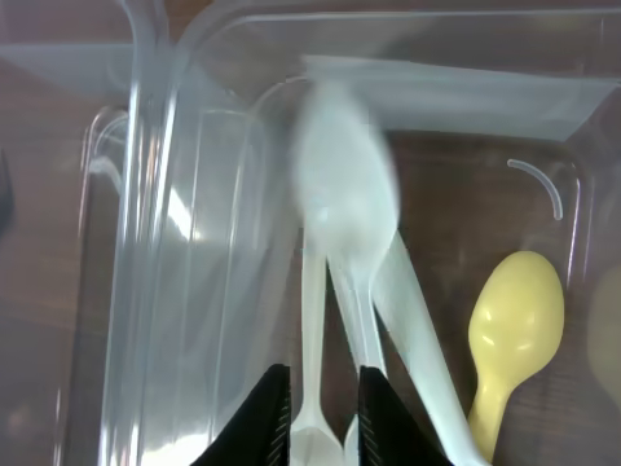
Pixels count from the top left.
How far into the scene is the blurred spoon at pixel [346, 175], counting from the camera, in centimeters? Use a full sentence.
The blurred spoon at pixel [346, 175] has a depth from the camera of 17.8 centimeters.
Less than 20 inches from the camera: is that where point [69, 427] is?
yes
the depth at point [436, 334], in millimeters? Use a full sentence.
Point [436, 334] is at a depth of 181 millimeters.
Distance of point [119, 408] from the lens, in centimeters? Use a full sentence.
Point [119, 408] sits 23.0 centimeters from the camera.
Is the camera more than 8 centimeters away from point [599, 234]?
yes
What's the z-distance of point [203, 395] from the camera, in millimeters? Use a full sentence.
Seen from the camera, point [203, 395] lies at a depth of 214 millimeters.
